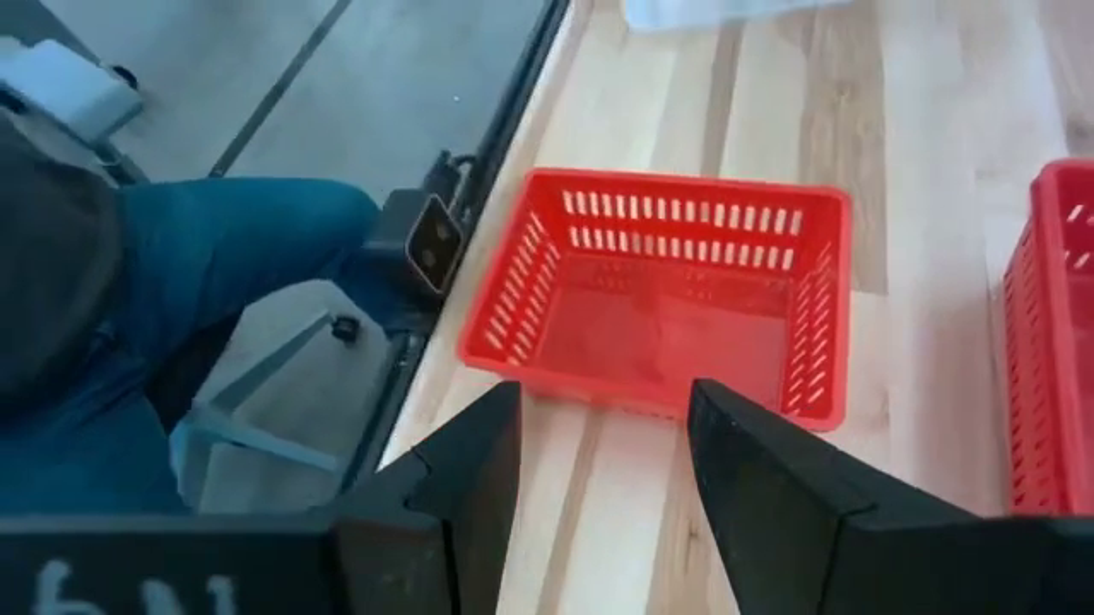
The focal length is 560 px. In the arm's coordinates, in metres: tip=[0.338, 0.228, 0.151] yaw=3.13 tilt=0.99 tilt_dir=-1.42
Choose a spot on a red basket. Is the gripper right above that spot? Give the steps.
Red basket: at (667, 282)
Where the gripper would land: (661, 564)
Offset right in the image: about 0.018 m
Offset up in the image: about 0.135 m
Image right, in the arm's axes = (cos(yaw), sin(yaw)) = (cos(3.13), sin(3.13)) = (-1.000, 0.012)
Image up, in the arm's axes = (-sin(yaw), cos(yaw)) = (-0.012, -1.000)
Move = offset right * image right + offset up * image up = 0.018 * (-1.000, 0.012) + 0.135 * (-0.012, -1.000) = (-0.020, -0.135) m
Target = tip + move = (0.338, 0.228) + (-0.020, -0.135) = (0.318, 0.093) m
Distance to move = sqrt((-0.020)^2 + (-0.135)^2) = 0.136 m
Lined up (within 0.02 m)? 0.136 >= 0.02, so no
